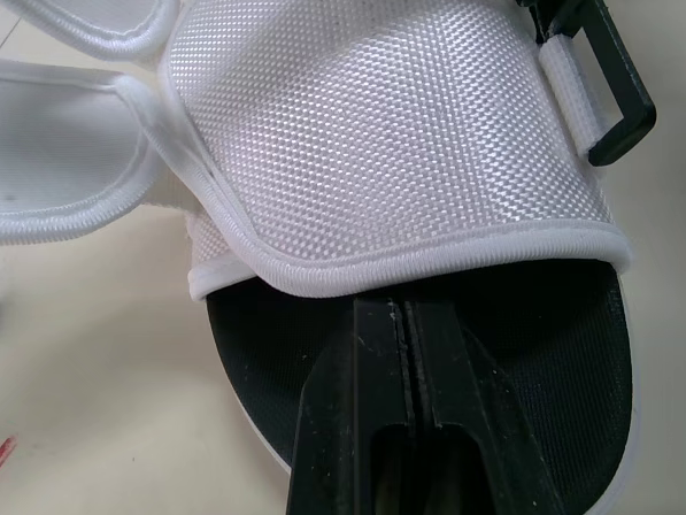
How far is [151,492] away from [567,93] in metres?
0.136

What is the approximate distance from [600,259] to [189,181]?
9.0 centimetres

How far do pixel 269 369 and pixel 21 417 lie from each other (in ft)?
0.282

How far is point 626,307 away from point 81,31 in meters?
0.138

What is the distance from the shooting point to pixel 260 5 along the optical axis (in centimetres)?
10.7

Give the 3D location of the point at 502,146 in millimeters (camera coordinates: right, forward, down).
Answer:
(31, 87, -22)

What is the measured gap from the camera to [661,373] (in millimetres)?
97

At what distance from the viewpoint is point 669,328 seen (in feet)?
0.333

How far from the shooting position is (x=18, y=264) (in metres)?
0.174

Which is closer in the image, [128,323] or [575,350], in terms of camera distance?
[575,350]

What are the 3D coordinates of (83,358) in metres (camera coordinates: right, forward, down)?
(-0.081, 0.142, 0.031)

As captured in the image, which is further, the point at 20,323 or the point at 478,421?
the point at 20,323

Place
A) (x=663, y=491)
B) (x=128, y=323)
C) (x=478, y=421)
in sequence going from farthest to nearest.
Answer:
(x=128, y=323) > (x=663, y=491) > (x=478, y=421)

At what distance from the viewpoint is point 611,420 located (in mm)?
91

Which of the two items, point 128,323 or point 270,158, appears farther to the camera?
point 128,323

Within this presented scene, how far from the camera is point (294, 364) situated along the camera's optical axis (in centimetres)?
10.7

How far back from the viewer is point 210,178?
10.1cm

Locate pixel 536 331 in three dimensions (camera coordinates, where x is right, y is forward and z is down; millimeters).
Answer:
(42, 99, 16)

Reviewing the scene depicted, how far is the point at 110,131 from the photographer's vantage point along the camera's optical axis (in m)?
0.097

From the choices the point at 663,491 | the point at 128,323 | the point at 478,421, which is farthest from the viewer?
the point at 128,323

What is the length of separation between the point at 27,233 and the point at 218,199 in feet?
0.117

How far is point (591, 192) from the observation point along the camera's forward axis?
0.091 m

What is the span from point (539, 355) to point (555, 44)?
0.069 meters
